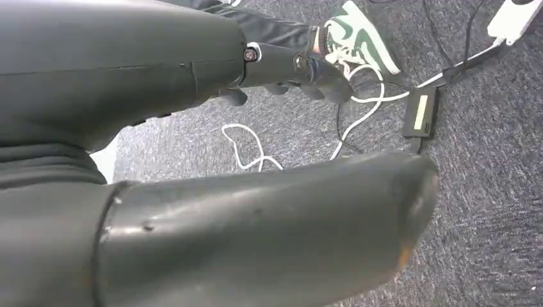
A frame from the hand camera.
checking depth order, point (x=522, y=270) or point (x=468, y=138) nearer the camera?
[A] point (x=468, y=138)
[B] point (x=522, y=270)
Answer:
[B] point (x=522, y=270)
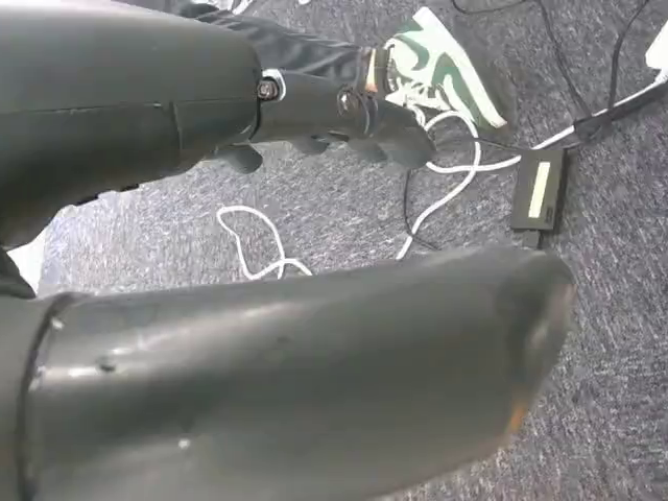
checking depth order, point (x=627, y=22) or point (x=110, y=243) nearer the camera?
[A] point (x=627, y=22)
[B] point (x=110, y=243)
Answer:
[A] point (x=627, y=22)
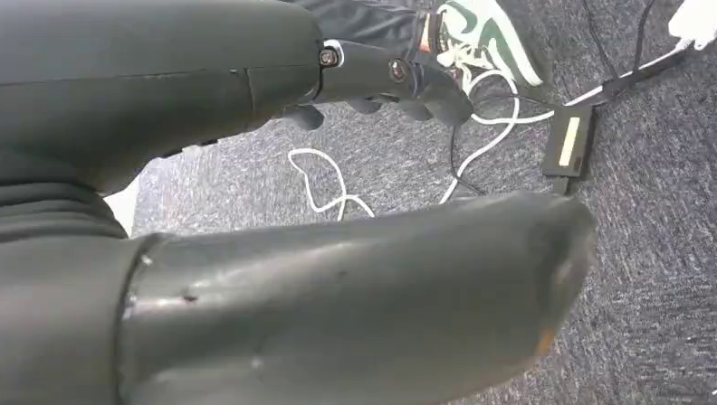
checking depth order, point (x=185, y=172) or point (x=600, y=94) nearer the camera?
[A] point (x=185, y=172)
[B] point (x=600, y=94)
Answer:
[B] point (x=600, y=94)
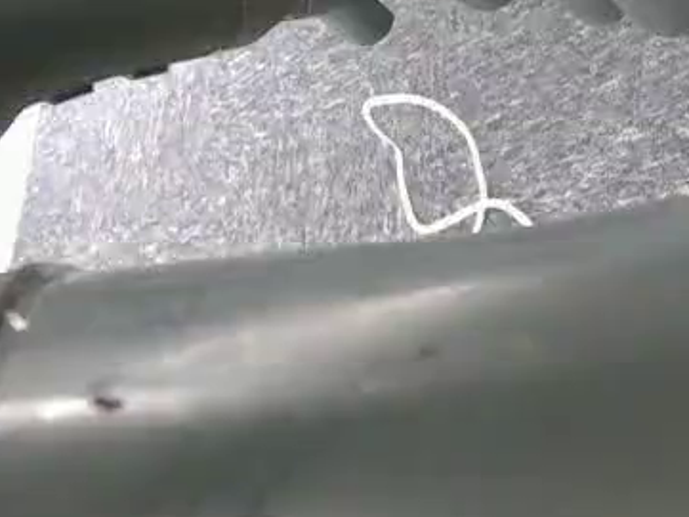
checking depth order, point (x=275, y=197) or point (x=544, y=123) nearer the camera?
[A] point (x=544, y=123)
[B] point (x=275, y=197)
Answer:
[A] point (x=544, y=123)
